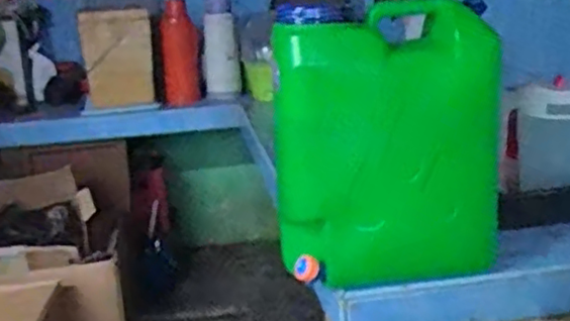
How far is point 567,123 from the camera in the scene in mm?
1133

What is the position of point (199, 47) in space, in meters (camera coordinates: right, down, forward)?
(-0.298, -0.393, 2.338)

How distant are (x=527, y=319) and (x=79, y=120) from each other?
5.694 ft

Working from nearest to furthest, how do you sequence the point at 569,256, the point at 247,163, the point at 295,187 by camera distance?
1. the point at 295,187
2. the point at 569,256
3. the point at 247,163

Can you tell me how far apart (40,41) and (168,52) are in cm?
54.4

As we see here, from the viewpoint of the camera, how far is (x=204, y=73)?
2.40 metres

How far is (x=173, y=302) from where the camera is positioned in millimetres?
2583

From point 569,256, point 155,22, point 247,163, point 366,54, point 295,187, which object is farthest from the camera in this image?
point 247,163

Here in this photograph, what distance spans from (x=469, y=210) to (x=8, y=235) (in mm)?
1744

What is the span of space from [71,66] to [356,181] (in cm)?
204.6

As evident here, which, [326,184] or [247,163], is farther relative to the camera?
[247,163]

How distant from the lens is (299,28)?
919 millimetres

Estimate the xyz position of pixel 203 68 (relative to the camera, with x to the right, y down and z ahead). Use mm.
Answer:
(-290, -329, 2390)

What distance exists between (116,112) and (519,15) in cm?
142.6

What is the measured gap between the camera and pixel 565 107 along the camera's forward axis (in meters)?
1.12

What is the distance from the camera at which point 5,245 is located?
2195mm

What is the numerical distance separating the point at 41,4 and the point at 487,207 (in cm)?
189.4

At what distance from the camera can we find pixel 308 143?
959 mm

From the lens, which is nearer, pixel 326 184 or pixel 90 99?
pixel 326 184

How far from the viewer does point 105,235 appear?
2.28 m

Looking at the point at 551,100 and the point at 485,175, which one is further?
the point at 551,100

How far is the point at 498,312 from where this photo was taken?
1057 mm

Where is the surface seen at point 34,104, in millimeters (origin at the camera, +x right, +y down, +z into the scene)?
(-992, -222, 2648)
